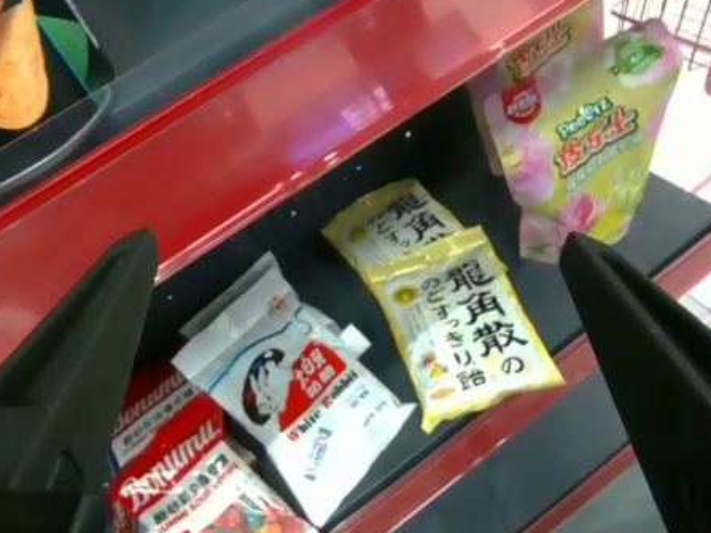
> In three-dimensional space, how far apart are point (x=392, y=241) and point (x=396, y=525)? Tell me briefly.
Estimated: 28.9 cm.
> Okay, point (x=392, y=241) versus point (x=358, y=365): which one's closer to the camera? Tell me briefly.
The closer one is point (x=358, y=365).
> How far into the scene is point (x=401, y=505), counting from the camera? Tell me briefly.
About 47.2 cm.
> Find the distance between point (x=581, y=290) and the camera. Tell me briefly.
It's roughly 12.4 cm from the lens.
> Point (x=495, y=393) is how far from the camera? Tell me briefly.
Estimated at 47.5 cm.
> I'd like to know the distance between point (x=283, y=256) and point (x=495, y=393). Tell me briefly.
They're about 29.2 cm apart.
> Relative to the camera, is point (x=283, y=256) farther off than point (x=396, y=525)? Return a boolean.
True
> For the log: distance between point (x=401, y=505) and point (x=358, y=365)? Tell me briefly.
Best guess: 13.0 cm.
